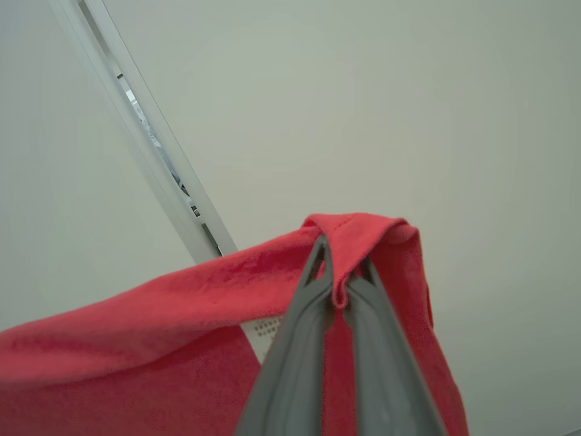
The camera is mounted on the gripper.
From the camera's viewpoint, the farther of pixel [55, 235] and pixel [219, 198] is pixel [55, 235].
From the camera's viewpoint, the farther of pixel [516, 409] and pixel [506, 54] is pixel [516, 409].
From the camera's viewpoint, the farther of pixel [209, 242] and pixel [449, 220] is pixel [209, 242].
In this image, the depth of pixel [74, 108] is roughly 22.4 in.
